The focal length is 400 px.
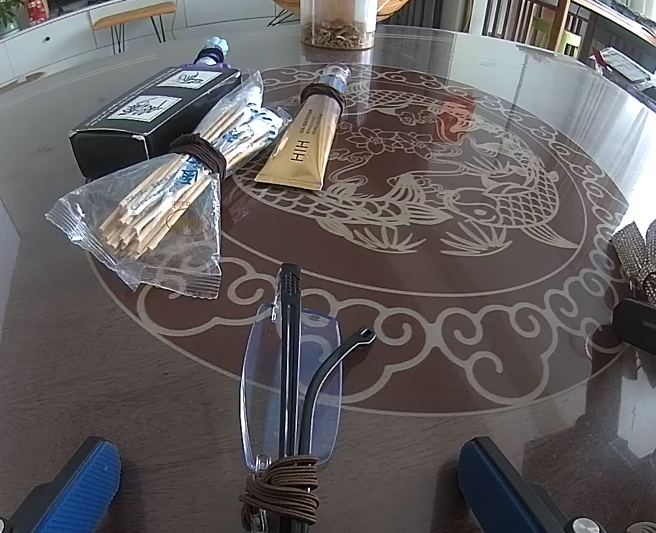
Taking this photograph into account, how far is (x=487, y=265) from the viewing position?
176mm

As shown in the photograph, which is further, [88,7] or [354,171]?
[88,7]

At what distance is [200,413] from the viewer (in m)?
0.117

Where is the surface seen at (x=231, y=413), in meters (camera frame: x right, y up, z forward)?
(-0.030, -0.046, 0.118)

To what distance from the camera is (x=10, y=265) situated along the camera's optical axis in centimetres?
15.6

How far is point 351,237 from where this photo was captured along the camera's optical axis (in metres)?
0.180

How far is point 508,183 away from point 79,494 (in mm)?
256

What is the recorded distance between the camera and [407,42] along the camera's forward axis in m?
0.459

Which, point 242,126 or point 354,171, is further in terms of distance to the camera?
point 354,171

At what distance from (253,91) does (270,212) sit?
7.7 cm

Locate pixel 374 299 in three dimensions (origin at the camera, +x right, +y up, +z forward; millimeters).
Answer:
(18, -12, 156)

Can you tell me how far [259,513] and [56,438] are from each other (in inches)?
2.90

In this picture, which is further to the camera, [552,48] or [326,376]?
[552,48]

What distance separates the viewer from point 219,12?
224.5 centimetres

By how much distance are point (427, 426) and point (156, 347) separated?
97 millimetres

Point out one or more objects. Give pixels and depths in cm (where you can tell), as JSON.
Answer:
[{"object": "brown cord", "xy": [287, 482]}, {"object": "dark glossy table", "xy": [493, 200], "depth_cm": 21.4}, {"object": "long white cabinet", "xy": [87, 29], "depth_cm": 193.8}]

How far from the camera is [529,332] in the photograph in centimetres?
15.1

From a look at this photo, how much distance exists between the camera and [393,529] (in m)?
0.097
